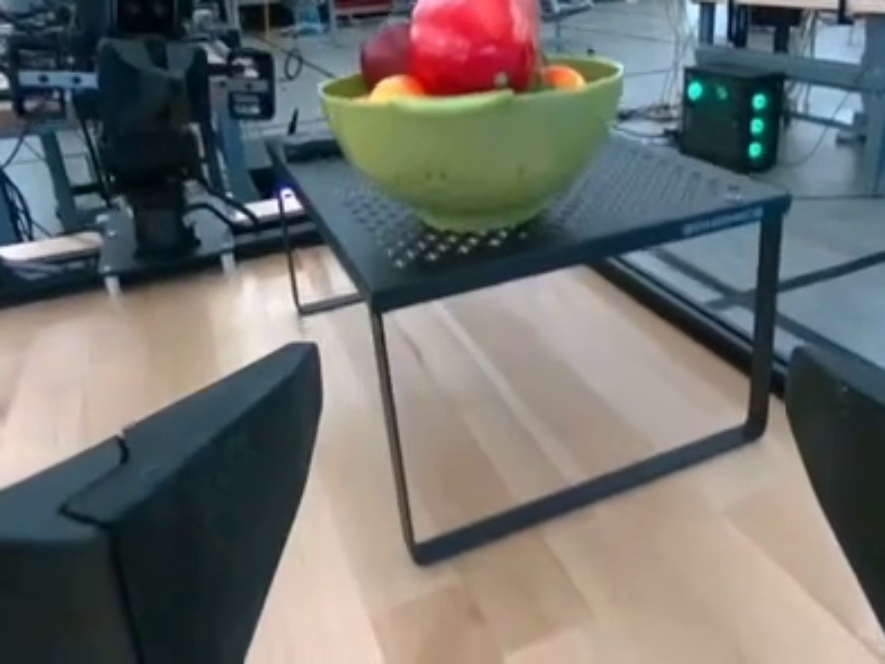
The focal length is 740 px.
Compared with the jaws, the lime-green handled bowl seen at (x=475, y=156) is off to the left.
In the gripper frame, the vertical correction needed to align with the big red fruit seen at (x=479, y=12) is 4.3 centimeters up.
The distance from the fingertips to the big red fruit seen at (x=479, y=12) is 23.3 centimeters.
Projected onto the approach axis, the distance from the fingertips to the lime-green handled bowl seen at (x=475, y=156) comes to 20.8 centimeters.
